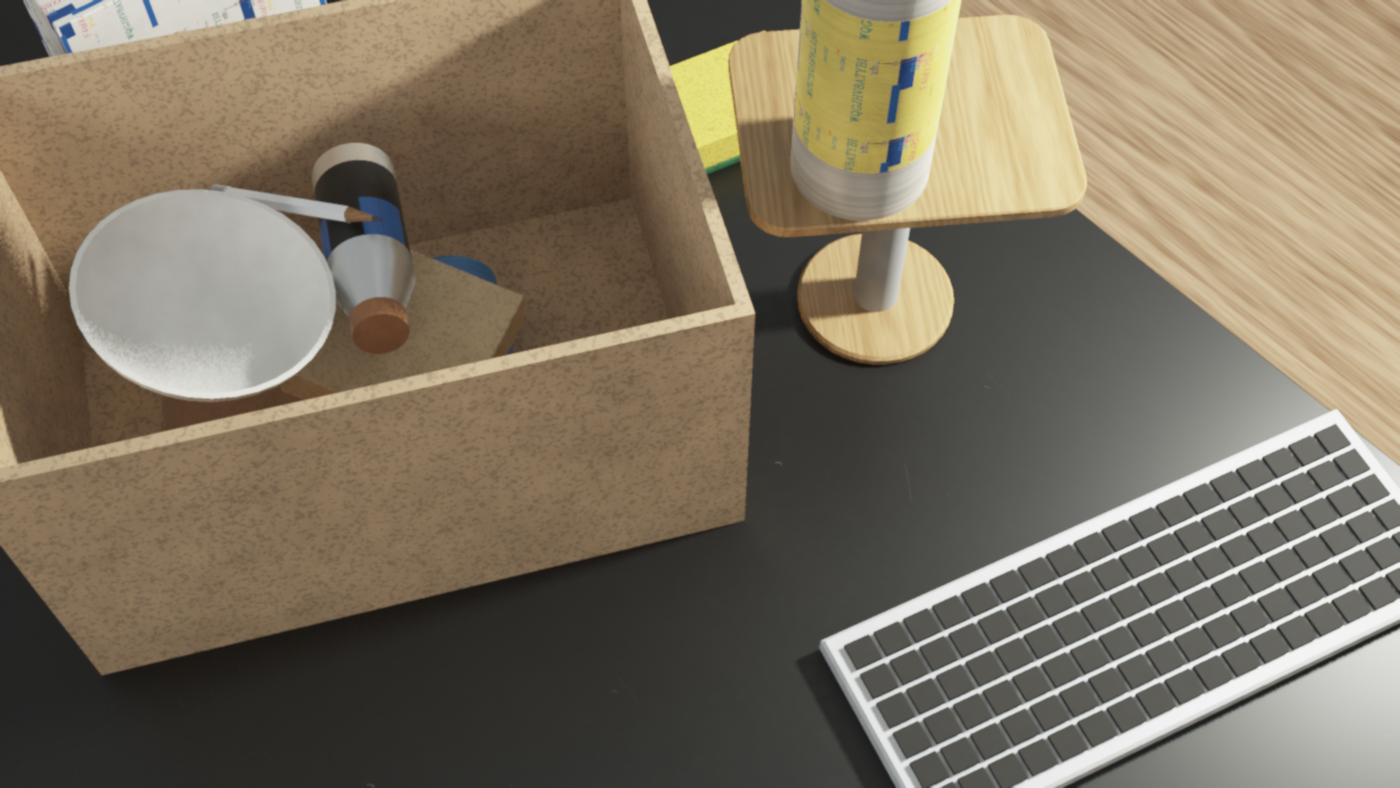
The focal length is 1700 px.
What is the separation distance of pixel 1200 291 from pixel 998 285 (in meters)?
0.86

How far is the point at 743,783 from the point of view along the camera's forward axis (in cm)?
93.6

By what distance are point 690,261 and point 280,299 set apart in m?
0.23

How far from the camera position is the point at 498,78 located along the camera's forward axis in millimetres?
1015

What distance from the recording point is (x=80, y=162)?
3.222 ft

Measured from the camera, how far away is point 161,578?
896mm

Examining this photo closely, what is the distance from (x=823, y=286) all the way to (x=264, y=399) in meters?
0.36

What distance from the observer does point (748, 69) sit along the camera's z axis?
970 millimetres

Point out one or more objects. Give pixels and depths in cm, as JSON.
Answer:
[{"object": "keyboard", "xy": [1132, 619], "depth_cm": 97.2}, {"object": "bowl", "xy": [202, 295], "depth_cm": 91.9}]

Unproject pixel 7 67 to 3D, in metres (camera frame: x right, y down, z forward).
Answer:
(-0.373, -0.176, 0.917)

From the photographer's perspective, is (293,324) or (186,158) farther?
(186,158)

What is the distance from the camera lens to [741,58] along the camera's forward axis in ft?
3.20

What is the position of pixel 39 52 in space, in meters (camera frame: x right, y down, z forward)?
(-0.472, -0.244, 1.217)

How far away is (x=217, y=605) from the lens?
0.94m

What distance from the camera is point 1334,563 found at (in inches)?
38.89

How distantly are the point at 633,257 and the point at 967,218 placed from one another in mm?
276

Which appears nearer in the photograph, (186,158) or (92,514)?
(92,514)
